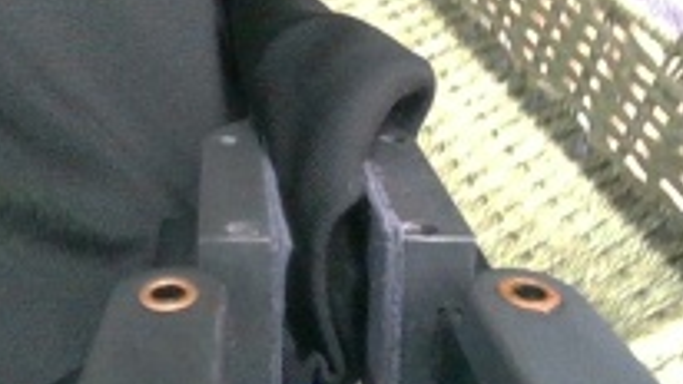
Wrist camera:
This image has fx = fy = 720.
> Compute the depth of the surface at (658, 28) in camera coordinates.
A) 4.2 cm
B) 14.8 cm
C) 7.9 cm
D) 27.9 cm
D
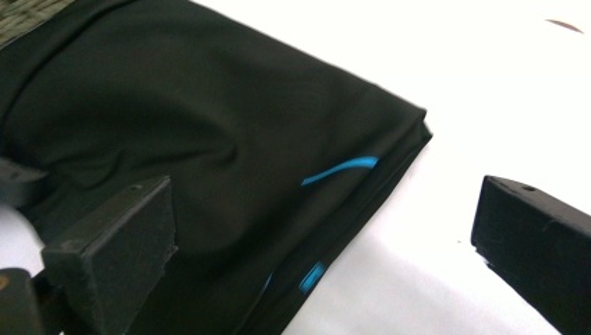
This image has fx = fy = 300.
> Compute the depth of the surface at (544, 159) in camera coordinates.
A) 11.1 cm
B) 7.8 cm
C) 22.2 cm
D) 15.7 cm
D
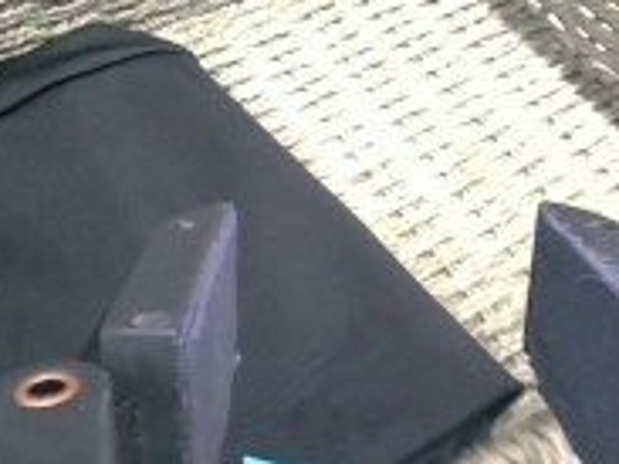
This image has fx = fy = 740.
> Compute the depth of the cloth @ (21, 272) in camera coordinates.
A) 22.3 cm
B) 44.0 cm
A
